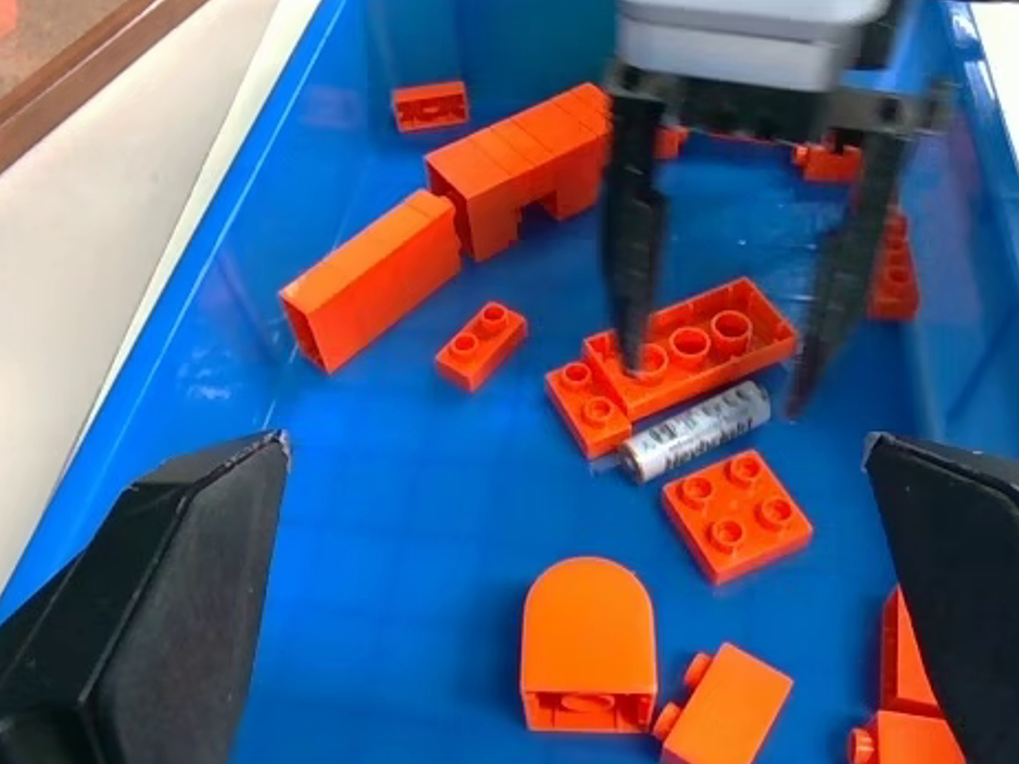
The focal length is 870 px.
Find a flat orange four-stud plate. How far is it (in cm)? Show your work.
Location: (738, 516)
Edge pixels: (684, 538), (787, 493)
Size in the image = √((787 − 684)² + (538 − 493)²) = 112 px
Physical size ≈ 2.8 cm
Distance = focal length × physical size ÷ size in the image = 870 × 2.8 ÷ 112 = 21.8 cm
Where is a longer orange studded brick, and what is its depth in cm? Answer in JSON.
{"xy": [681, 357], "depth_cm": 24.8}
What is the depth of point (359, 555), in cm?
23.8
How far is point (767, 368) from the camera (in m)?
0.262
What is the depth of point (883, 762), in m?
0.181
